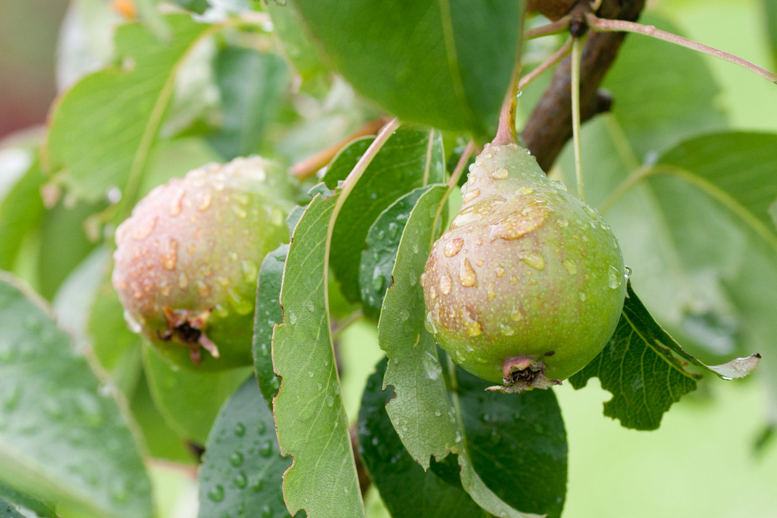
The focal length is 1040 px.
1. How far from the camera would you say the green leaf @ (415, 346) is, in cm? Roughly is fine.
23 cm
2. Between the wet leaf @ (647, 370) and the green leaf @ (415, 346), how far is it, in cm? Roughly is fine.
6 cm
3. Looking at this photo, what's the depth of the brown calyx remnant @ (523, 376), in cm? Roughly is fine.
22 cm
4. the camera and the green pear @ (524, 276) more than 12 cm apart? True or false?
True
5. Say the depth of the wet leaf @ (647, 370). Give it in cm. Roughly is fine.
24 cm
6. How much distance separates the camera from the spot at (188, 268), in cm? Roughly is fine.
25 cm
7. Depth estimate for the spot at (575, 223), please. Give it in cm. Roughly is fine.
21 cm
